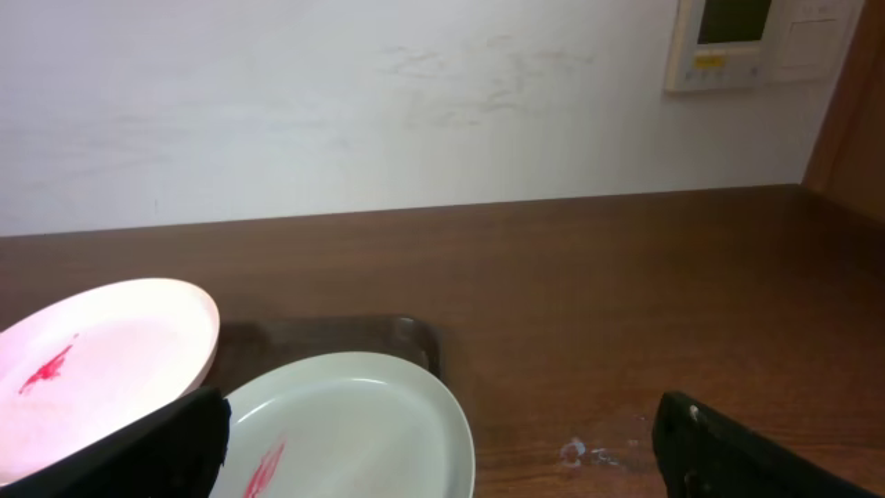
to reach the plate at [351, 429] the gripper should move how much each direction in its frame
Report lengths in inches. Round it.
2 inches left, 7 inches down, 6 inches forward
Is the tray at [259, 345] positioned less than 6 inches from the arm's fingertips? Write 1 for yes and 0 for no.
0
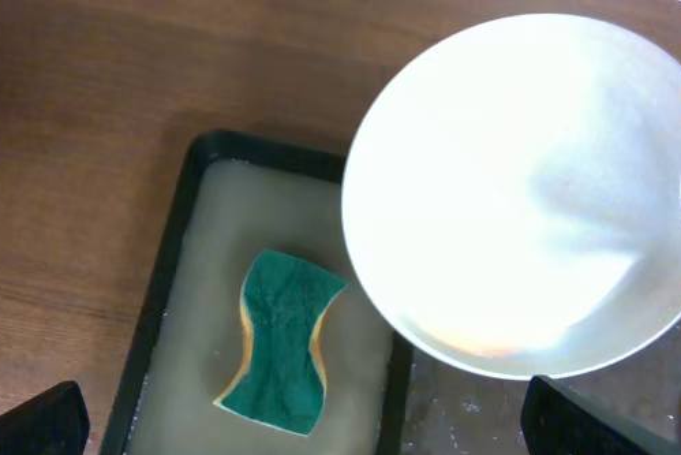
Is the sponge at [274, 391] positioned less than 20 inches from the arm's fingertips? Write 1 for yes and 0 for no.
1
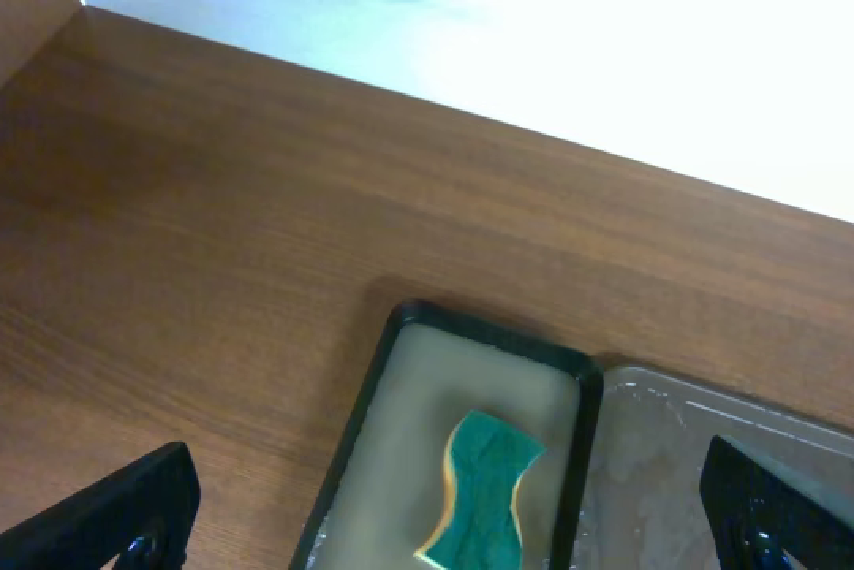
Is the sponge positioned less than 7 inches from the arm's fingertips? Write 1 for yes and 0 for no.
0
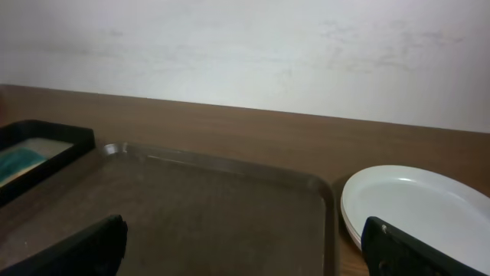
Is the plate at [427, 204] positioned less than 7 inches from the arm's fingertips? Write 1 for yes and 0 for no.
0
